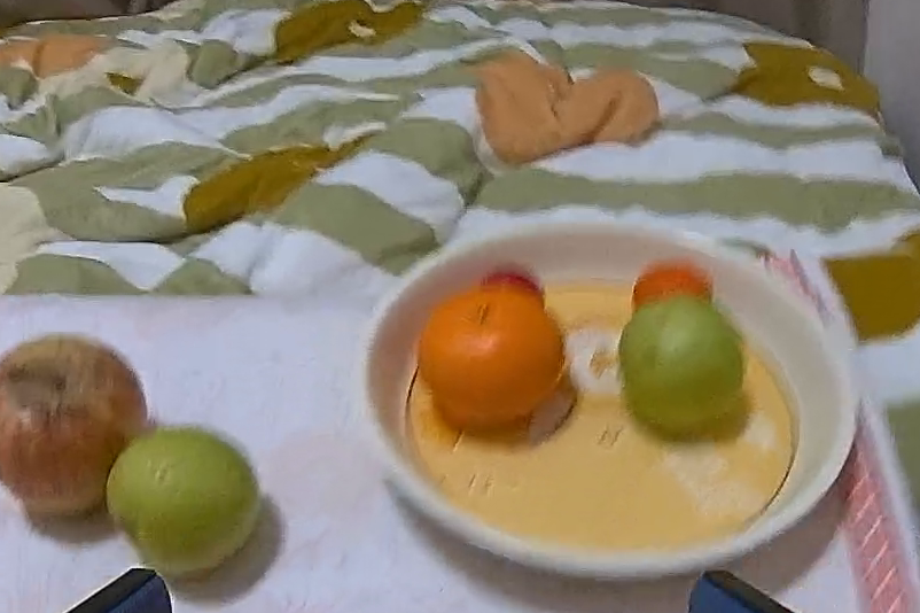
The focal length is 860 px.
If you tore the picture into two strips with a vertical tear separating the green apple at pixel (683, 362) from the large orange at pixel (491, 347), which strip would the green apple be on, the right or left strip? right
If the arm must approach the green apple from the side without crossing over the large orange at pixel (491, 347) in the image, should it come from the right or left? right
